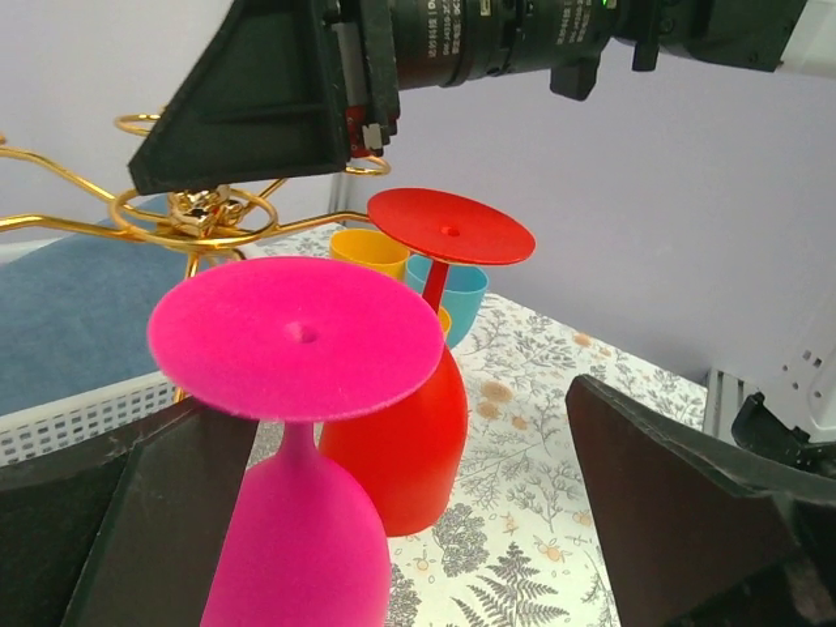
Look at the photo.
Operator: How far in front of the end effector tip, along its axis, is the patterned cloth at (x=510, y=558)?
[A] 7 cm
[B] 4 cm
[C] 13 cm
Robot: B
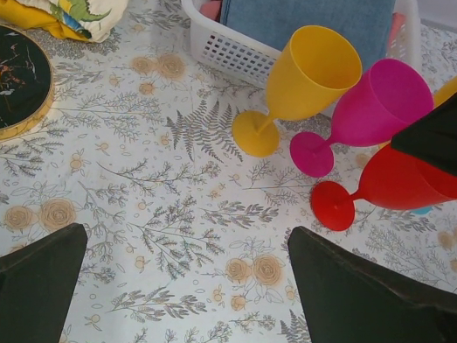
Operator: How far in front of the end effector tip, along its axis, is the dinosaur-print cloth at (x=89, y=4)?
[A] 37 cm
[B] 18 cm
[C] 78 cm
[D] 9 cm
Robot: A
